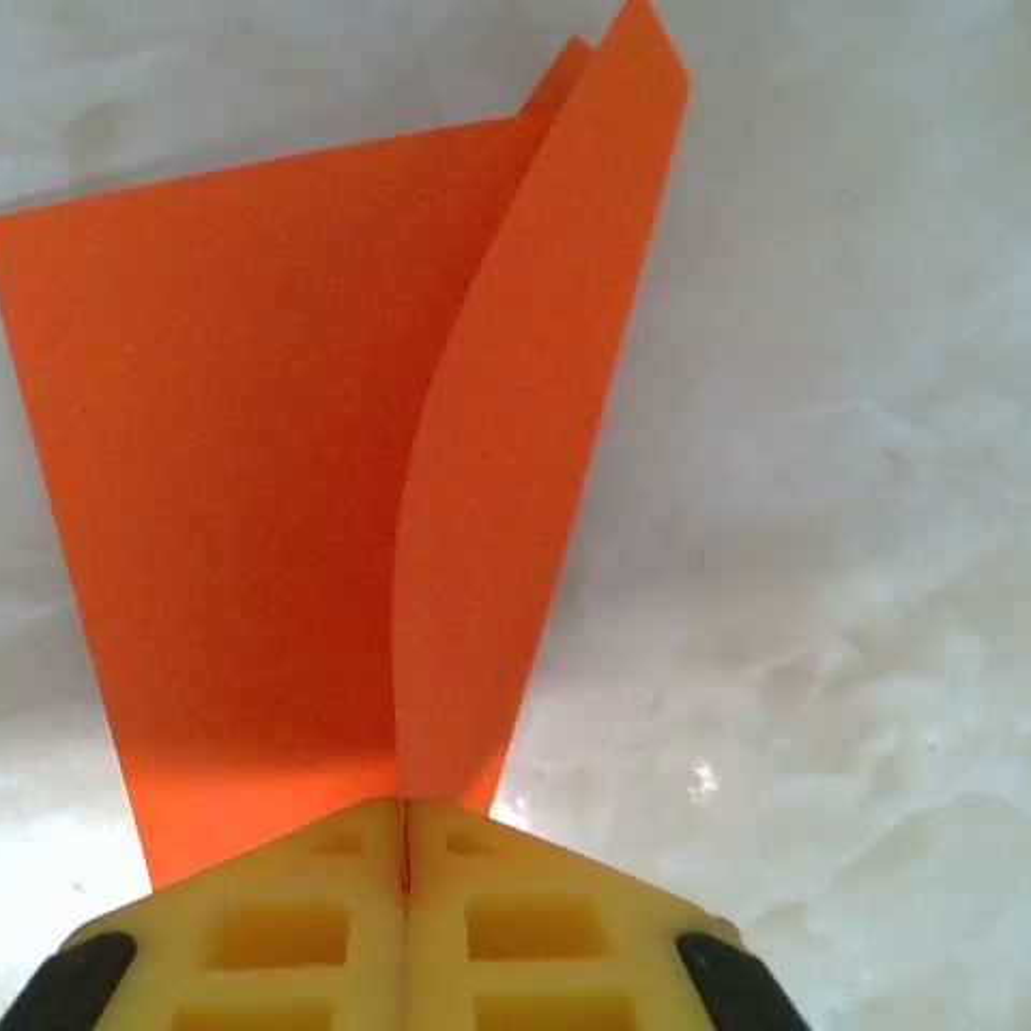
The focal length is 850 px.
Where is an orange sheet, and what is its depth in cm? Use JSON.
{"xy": [316, 374], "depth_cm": 10.4}
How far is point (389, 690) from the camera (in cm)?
11.2
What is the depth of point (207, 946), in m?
0.066
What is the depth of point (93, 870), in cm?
11.6
